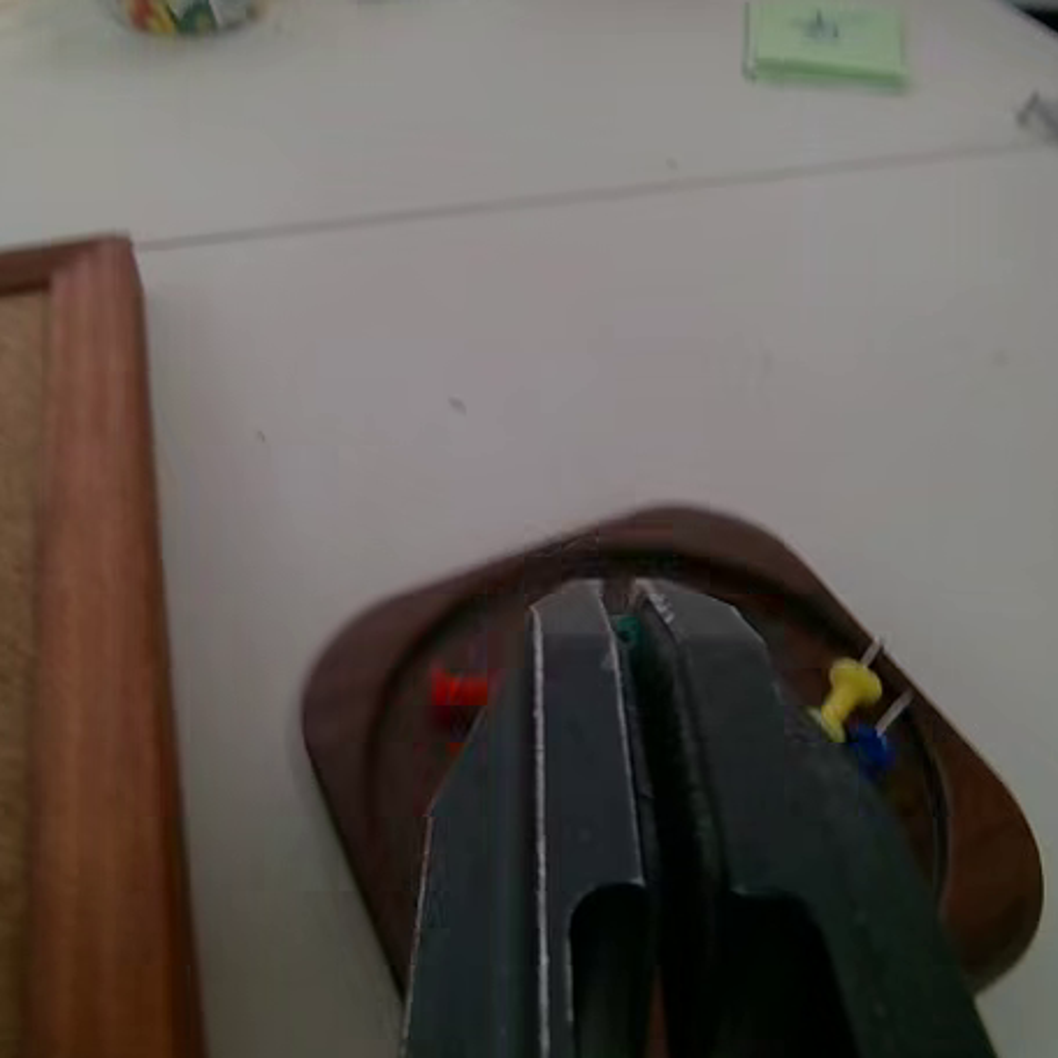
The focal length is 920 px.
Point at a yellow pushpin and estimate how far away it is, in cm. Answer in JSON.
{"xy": [854, 690], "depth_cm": 14.8}
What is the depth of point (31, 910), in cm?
12.1
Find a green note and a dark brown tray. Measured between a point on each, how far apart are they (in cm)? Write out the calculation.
Green note: pixel (850, 45), depth ≈ 35.6 cm
Dark brown tray: pixel (381, 752), depth ≈ 14.0 cm
Offset in the image plane ≈ 28.2 cm
Depth offset = 35.6 - 14.0 = 21.6 cm
Straight-line distance = sqrt(offset in the image plane^2 + depth offset^2) = sqrt(28.2^2 + 21.6^2) = 35.5 cm
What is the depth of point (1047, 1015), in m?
0.12
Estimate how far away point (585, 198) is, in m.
0.27
